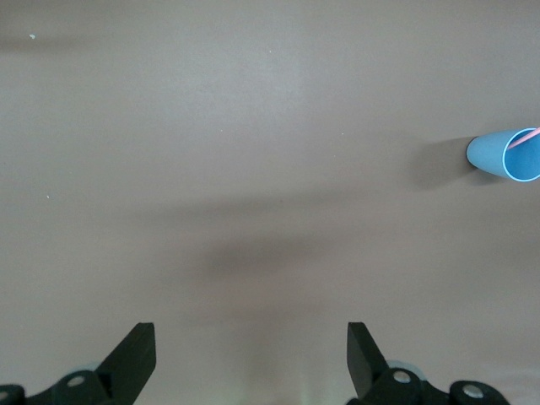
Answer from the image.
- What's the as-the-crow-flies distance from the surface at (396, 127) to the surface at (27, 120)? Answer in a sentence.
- That's roughly 59.3 cm.
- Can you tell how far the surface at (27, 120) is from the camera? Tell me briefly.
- Close to 50.8 cm.
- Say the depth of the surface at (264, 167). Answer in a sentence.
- It's about 55.0 cm away.
